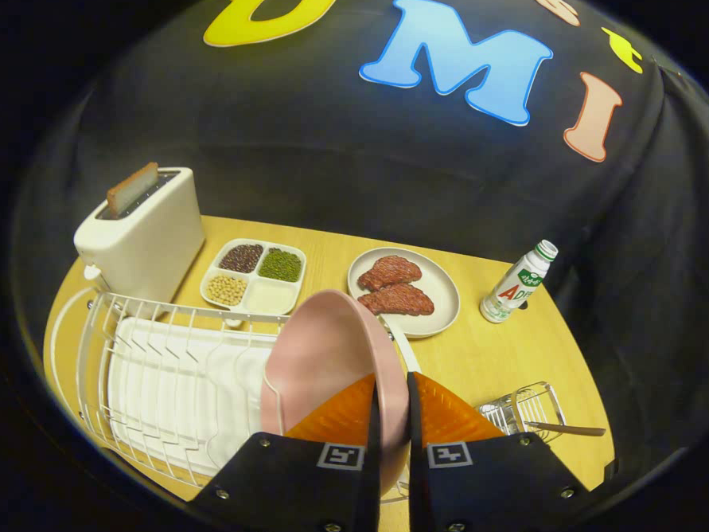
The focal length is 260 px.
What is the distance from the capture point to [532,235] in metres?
0.58

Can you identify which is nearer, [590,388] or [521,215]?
[590,388]

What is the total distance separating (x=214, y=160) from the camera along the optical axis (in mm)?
450

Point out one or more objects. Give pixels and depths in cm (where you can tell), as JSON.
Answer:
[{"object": "small wire basket", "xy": [525, 407]}, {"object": "pink plate", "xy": [322, 359], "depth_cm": 21.4}, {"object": "small bottle", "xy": [517, 283], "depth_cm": 36.6}, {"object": "spoon", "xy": [573, 430]}, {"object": "white toaster", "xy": [143, 232]}, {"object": "white wire dish rack", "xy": [151, 375]}]

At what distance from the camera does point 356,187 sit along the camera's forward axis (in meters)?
0.52

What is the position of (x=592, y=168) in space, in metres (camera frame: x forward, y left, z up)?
(0.412, -0.594, 0.307)

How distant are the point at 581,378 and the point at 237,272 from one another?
0.69 meters

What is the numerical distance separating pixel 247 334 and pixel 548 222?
2.422 ft

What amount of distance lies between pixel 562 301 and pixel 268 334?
92.4 centimetres

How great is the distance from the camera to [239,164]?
0.47m

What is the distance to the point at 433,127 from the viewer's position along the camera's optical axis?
1.372ft

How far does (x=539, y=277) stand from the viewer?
34.2 centimetres

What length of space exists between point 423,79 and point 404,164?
210 mm

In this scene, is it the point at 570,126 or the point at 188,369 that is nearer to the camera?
the point at 188,369

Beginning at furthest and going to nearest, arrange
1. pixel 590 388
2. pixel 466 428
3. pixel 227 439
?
pixel 590 388 → pixel 227 439 → pixel 466 428

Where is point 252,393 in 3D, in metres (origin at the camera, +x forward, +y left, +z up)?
(0.258, 0.128, -0.169)

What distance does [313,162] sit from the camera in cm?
47.7

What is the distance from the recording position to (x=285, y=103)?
38.5 centimetres
